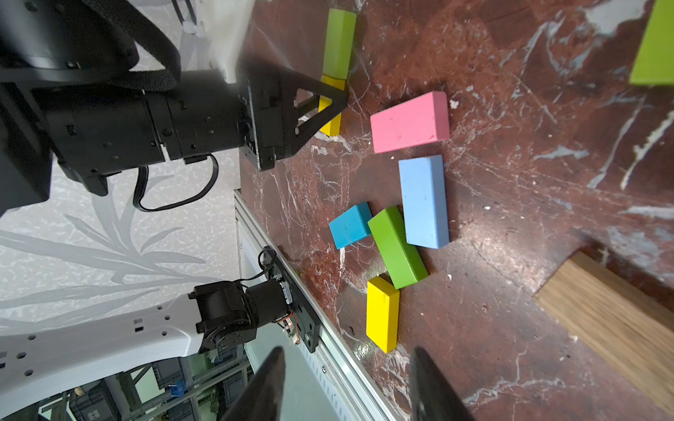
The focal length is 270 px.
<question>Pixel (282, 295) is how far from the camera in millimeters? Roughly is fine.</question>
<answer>453</answer>
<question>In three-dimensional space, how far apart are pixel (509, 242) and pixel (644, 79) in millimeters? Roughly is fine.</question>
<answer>91</answer>
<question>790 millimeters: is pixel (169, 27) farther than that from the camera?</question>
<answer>no</answer>
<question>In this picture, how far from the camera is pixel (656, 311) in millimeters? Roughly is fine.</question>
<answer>108</answer>
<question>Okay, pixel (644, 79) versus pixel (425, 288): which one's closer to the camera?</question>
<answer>pixel (644, 79)</answer>
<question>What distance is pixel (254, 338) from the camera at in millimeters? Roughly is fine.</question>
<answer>433</answer>
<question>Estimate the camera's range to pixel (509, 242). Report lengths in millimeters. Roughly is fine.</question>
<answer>160</answer>
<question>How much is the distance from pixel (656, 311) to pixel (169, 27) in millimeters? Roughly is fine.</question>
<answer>673</answer>
